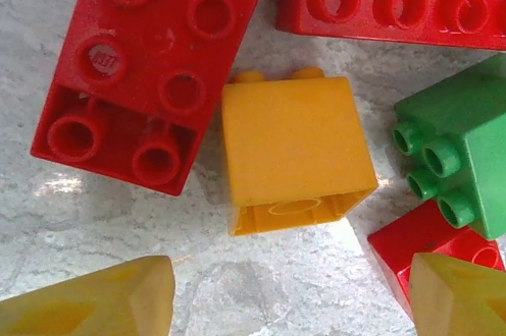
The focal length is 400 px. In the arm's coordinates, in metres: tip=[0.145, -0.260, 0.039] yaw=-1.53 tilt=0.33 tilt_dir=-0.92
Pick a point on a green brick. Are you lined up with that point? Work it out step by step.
Green brick: at (502, 138)
Where the gripper would land: (264, 222)
Gap right in the image ≈ 0.049 m
Gap up in the image ≈ 0.031 m
Image right, in the arm's axes = (cos(yaw), sin(yaw)) = (cos(-1.53), sin(-1.53)) = (0.041, -0.999)
Image up, in the arm's axes = (-sin(yaw), cos(yaw)) = (0.999, 0.041)
Move = gap right * image right + gap up * image up = 0.049 * (0.041, -0.999) + 0.031 * (0.999, 0.041) = (0.033, -0.048) m
New position = tip + move = (0.145, -0.260) + (0.033, -0.048) = (0.178, -0.308) m
Distance to move = sqrt(0.033^2 + (-0.048)^2) = 0.058 m
Lined up (within 0.02 m)? 0.058 >= 0.02, so no
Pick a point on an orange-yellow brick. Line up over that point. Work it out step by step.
Orange-yellow brick: at (301, 169)
Where the gripper would land: (264, 222)
Gap right in the image ≈ 0.003 m
Gap up in the image ≈ 0.027 m
Image right, in the arm's axes = (cos(yaw), sin(yaw)) = (cos(-1.53), sin(-1.53)) = (0.041, -0.999)
Image up, in the arm's axes = (-sin(yaw), cos(yaw)) = (0.999, 0.041)
Move = gap right * image right + gap up * image up = 0.003 * (0.041, -0.999) + 0.027 * (0.999, 0.041) = (0.027, -0.002) m
New position = tip + move = (0.145, -0.260) + (0.027, -0.002) = (0.172, -0.262) m
Distance to move = sqrt(0.027^2 + (-0.002)^2) = 0.027 m
Already lined up (within 0.02 m)? 0.027 >= 0.02, so no
